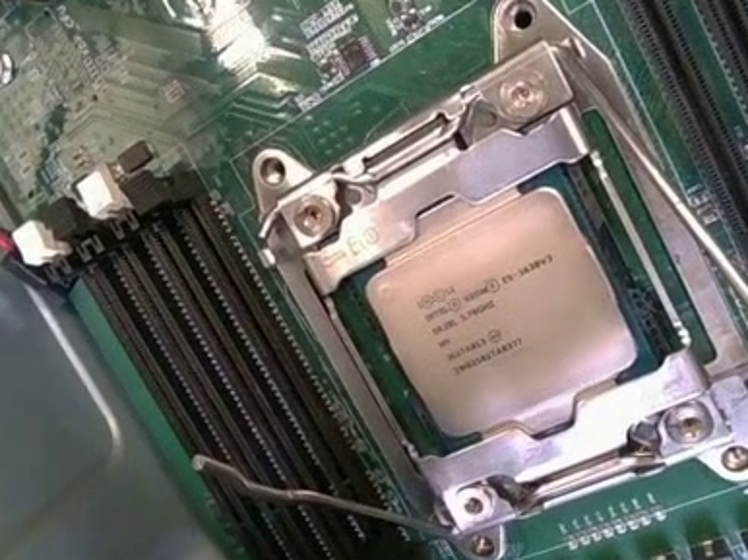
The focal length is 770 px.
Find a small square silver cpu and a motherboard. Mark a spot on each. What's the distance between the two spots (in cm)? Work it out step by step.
Small square silver cpu: pixel (500, 316), depth ≈ 15.0 cm
Motherboard: pixel (328, 146), depth ≈ 15.8 cm
Offset in the image plane ≈ 4.9 cm
Depth offset = 15.8 − 15.0 = 0.8 cm
Total distance = √(offset in the image plane² + depth offset²) = √(4.9² + 0.8²) = 5.0 cm
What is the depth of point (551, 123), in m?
0.137
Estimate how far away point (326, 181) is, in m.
0.155
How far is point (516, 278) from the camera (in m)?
0.146
